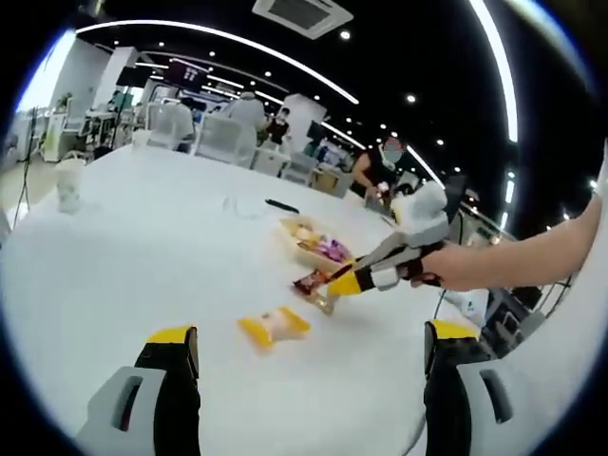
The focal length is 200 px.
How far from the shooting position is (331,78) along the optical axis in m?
3.211

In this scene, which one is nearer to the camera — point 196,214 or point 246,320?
point 246,320

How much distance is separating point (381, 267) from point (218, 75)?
6.546 metres

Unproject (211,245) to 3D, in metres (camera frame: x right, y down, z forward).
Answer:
(-0.165, 0.022, 0.318)

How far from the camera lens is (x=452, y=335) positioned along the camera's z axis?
74mm

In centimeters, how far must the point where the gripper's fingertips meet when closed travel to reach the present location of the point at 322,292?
22.3

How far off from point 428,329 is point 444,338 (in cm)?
2.0

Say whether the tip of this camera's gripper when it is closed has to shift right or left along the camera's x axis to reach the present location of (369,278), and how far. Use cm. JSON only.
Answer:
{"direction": "right", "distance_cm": 8.0}

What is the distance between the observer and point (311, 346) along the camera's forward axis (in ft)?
0.735

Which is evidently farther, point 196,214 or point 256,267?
point 196,214

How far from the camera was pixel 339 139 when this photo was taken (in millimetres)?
5220

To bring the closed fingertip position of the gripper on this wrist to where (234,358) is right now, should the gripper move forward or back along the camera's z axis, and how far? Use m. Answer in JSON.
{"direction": "forward", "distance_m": 0.042}

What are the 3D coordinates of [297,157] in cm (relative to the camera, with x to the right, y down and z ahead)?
(-15.2, -117.0, 297.2)

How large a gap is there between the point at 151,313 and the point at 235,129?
169.2 centimetres

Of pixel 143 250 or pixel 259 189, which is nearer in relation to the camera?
pixel 143 250

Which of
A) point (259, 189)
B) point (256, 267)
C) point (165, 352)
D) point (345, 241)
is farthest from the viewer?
point (259, 189)

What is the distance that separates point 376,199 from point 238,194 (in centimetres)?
123.5

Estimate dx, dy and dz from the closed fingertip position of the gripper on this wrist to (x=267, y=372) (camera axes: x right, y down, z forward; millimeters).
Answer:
(-39, 93, 43)

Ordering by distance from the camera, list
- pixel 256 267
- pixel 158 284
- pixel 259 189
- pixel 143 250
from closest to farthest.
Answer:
pixel 158 284 < pixel 143 250 < pixel 256 267 < pixel 259 189

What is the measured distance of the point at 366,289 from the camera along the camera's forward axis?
0.810 ft

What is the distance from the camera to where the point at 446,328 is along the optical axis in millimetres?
84

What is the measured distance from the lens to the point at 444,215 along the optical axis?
212 mm

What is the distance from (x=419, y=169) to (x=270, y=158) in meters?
4.162

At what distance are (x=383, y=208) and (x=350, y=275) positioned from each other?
4.847ft

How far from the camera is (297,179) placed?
10.279 feet

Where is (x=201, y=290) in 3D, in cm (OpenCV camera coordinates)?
(-13.6, 7.4, 22.7)

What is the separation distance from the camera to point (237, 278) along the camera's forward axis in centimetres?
27.9
